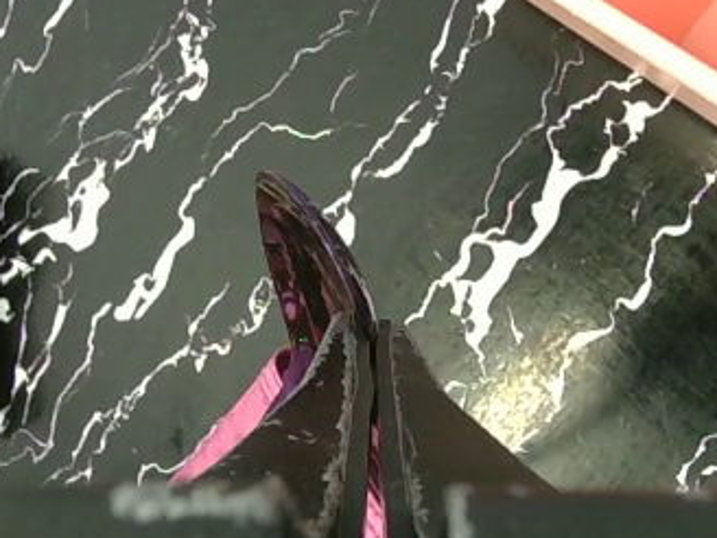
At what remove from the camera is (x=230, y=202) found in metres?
0.327

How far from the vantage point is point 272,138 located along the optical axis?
1.052 feet

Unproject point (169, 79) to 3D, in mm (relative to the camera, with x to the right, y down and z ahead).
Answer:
(-78, -79, 354)

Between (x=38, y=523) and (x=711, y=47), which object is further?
(x=711, y=47)

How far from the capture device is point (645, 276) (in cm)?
24.2

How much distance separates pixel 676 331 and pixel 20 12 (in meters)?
0.341

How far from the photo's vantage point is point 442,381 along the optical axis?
11.1 cm

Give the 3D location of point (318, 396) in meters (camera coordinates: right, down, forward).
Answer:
(-0.005, 0.016, 0.106)

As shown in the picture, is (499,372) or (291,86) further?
(291,86)

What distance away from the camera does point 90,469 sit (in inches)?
13.55

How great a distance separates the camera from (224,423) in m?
0.308

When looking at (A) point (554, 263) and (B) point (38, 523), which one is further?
(A) point (554, 263)

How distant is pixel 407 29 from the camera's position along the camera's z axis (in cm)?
29.7

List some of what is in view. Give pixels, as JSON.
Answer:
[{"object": "shiny utensil", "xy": [300, 252]}]

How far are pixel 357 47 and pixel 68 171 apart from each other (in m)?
0.150

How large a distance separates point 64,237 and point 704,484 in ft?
0.893

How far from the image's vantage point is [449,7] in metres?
0.289

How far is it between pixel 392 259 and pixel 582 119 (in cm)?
7.7
